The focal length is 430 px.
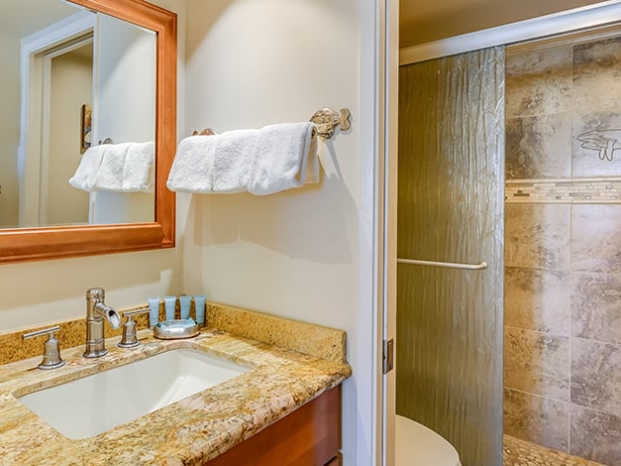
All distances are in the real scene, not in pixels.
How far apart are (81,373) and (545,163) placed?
2.28 meters

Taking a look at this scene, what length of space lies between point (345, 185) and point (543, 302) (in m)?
1.70

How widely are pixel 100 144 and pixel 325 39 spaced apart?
69cm

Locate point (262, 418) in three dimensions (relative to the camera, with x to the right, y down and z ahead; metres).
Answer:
(-0.09, 0.35, 0.81)

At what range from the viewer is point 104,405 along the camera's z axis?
3.34 feet

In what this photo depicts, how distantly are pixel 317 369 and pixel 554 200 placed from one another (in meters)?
1.79

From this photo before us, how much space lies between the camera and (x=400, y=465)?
148 centimetres

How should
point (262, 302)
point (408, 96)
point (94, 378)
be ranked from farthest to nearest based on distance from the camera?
point (408, 96) > point (262, 302) > point (94, 378)

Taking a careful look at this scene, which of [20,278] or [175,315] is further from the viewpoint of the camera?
[175,315]

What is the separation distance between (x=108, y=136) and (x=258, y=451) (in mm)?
948

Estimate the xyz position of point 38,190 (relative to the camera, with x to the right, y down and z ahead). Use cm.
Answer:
(-72, -11, 106)

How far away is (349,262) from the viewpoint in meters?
1.11

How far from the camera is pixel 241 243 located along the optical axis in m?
1.31

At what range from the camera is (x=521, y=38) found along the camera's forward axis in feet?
5.50

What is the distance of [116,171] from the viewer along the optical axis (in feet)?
4.03

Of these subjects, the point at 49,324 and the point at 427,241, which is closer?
the point at 49,324

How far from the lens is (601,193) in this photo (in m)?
2.19

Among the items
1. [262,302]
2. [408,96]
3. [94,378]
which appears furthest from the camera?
[408,96]

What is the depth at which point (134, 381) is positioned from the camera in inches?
42.8

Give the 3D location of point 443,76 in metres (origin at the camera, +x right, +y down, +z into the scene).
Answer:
(0.54, -0.65, 1.84)

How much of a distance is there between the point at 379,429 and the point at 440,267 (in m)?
0.97

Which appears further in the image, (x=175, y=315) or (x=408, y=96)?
(x=408, y=96)

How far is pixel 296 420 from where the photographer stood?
94cm
